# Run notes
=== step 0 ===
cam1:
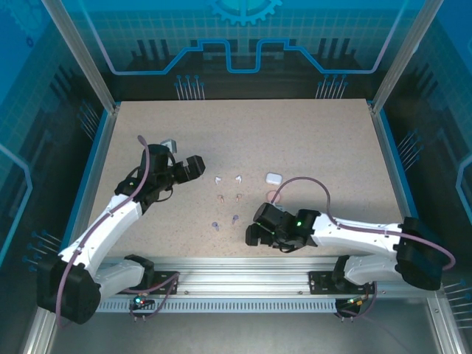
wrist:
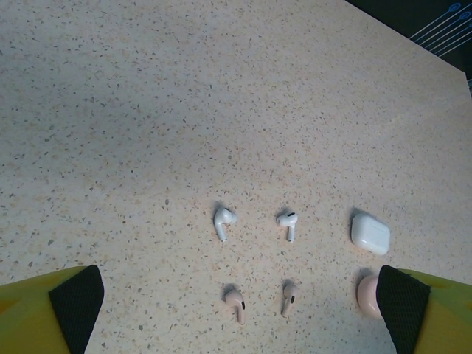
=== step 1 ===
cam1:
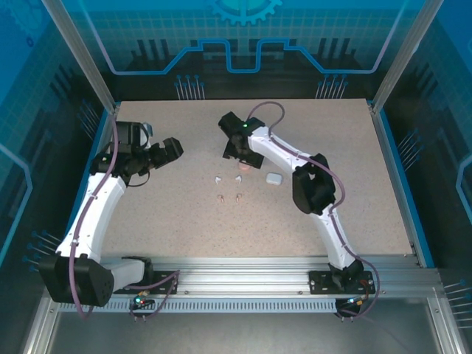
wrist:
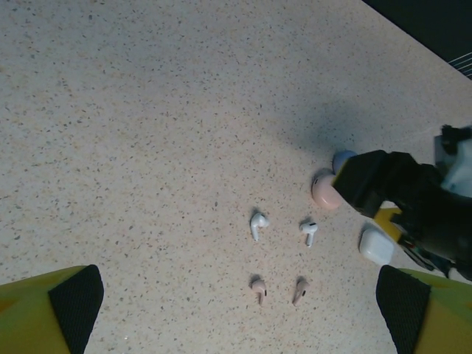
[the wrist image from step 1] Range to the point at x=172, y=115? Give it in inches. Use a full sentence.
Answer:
From the lens, the point at x=172, y=115 is about 12.5 in away.
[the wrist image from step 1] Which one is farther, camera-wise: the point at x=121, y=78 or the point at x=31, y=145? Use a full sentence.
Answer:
Given the point at x=121, y=78 and the point at x=31, y=145, the farther one from the lens is the point at x=121, y=78.
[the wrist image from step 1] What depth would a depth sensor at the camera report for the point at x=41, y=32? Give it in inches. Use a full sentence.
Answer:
The estimated depth of the point at x=41, y=32 from the camera is 10.5 in.
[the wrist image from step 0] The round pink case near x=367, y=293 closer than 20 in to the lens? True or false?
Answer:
True.
